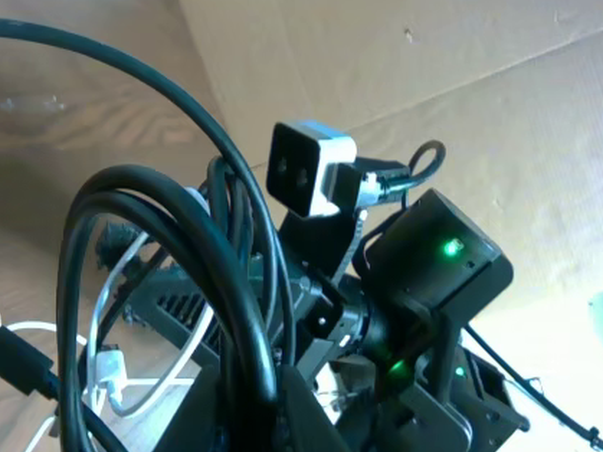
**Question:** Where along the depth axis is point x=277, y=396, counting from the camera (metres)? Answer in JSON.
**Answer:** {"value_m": 0.080}

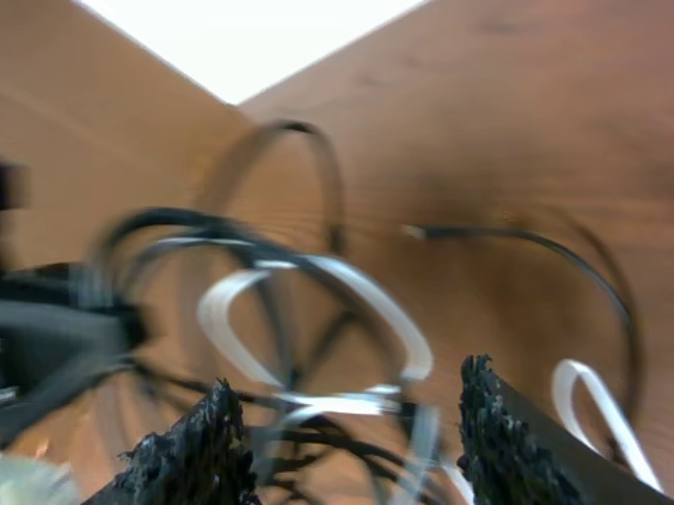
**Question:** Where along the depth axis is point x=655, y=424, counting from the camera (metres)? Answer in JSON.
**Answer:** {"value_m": 0.219}

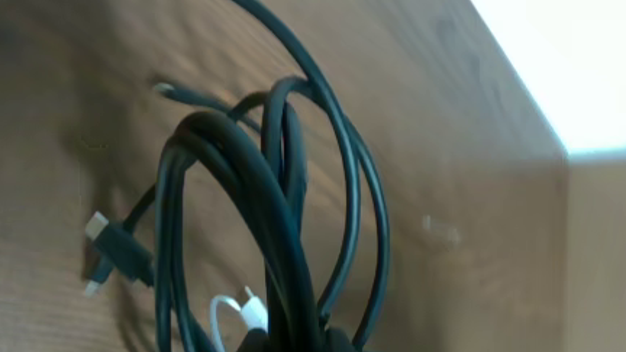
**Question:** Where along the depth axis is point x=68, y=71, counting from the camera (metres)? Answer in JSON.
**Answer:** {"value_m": 0.215}

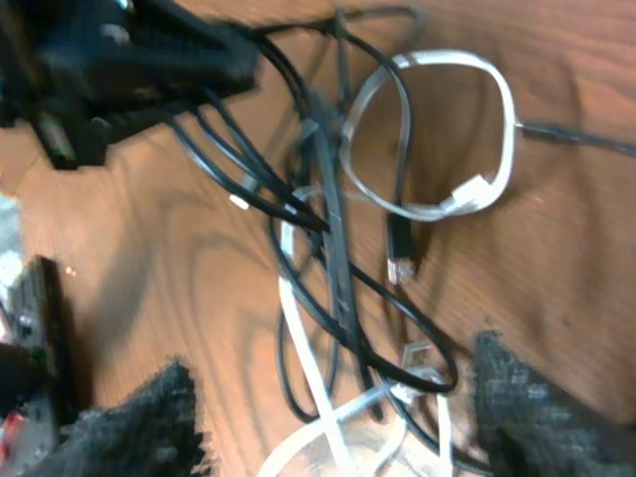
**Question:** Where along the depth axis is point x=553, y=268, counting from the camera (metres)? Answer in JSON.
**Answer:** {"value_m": 0.196}

